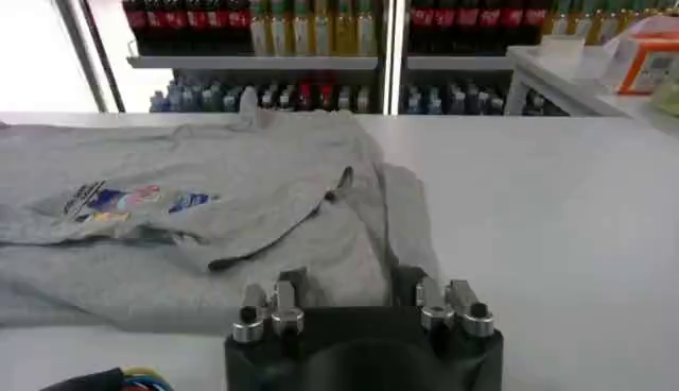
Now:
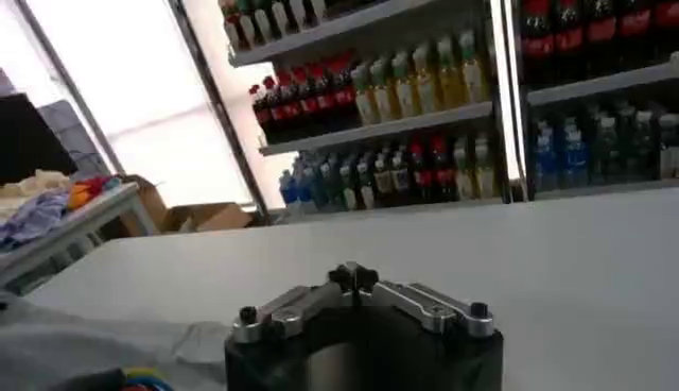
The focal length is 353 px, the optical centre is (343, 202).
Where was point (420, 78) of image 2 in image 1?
[318, 19]
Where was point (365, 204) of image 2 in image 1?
hidden
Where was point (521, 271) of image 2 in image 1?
[407, 153]
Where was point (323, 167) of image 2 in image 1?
[204, 93]
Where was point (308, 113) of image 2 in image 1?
[194, 28]
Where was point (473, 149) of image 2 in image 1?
[355, 100]
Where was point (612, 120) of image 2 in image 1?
[463, 95]
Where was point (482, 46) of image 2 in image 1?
[376, 5]
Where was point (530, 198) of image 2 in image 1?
hidden
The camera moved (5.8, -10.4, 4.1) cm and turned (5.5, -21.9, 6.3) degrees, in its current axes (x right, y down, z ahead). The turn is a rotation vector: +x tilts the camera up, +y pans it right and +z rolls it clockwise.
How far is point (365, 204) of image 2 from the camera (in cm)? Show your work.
Match in image 1: hidden, so can't triangulate
Depth by eye ≈ 137.1 cm
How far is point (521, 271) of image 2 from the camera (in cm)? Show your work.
Match in image 1: (407, 153)
Lens distortion: small
Without the rotation = (407, 153) rotated by (-5.5, 21.9, -6.3) degrees = (558, 167)
Shift in y = 167 - 271 = -104 px
Pixels from centre = 167 - 202 = -35 px
Depth = (focal length × move down - pixels from centre × move ahead) / shift = (353 × (-10.4) - (-35) × 4.1) / (-104) = (-3671.2 - (-143.5)) / (-104) = -3527.7 / (-104) = 33.9 cm
